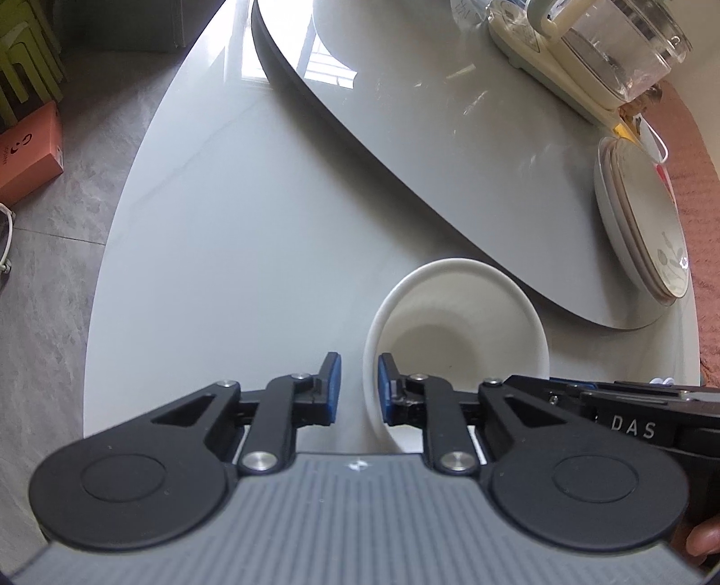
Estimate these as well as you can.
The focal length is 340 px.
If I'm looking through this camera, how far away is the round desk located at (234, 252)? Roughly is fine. Approx. 19 cm
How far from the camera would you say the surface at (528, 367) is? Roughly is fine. Approx. 18 cm
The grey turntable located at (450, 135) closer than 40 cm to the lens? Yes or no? Yes
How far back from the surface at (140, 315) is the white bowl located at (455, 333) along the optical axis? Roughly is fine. Approx. 4 cm
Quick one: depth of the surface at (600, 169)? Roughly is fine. Approx. 26 cm
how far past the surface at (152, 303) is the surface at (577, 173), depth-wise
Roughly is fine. Approx. 12 cm
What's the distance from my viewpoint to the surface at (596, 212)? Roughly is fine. Approx. 29 cm
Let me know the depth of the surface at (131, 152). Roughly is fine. Approx. 90 cm
